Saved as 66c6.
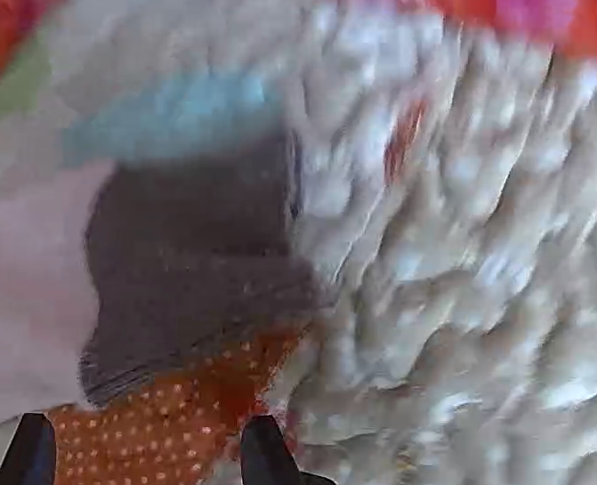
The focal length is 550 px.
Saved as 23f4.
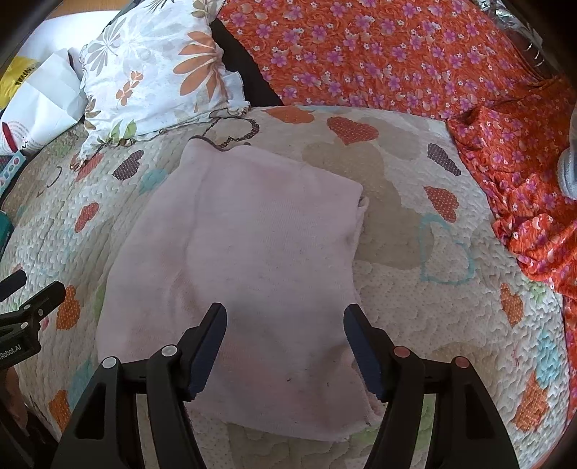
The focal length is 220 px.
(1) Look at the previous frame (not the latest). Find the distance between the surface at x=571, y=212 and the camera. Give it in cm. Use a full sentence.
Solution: The estimated depth of the surface at x=571, y=212 from the camera is 16.4 cm.
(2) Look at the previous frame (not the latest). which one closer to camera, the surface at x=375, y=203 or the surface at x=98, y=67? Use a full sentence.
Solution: When the surface at x=375, y=203 and the surface at x=98, y=67 are compared by distance to the camera, the closer is the surface at x=375, y=203.
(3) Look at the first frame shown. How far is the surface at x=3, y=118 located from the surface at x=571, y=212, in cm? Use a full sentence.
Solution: Measured point to point, the surface at x=3, y=118 and the surface at x=571, y=212 are 26.0 cm apart.
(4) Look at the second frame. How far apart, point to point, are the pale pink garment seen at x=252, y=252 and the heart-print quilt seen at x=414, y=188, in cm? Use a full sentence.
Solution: The actual distance between the pale pink garment seen at x=252, y=252 and the heart-print quilt seen at x=414, y=188 is close to 23.6 cm.
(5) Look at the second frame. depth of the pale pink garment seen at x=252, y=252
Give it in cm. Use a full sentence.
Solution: Along the camera's viewing axis, the pale pink garment seen at x=252, y=252 is 15.0 cm out.
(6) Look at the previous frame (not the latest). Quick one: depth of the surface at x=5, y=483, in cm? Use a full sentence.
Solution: The estimated depth of the surface at x=5, y=483 from the camera is 7.8 cm.
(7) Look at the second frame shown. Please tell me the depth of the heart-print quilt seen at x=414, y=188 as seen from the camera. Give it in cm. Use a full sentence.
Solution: The heart-print quilt seen at x=414, y=188 sits 25.3 cm from the camera.
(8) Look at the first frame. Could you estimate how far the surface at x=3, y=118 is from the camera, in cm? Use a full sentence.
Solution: The distance from the camera to the surface at x=3, y=118 is 24.9 cm.
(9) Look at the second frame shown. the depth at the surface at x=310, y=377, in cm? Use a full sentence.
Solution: The surface at x=310, y=377 sits 11.7 cm from the camera.
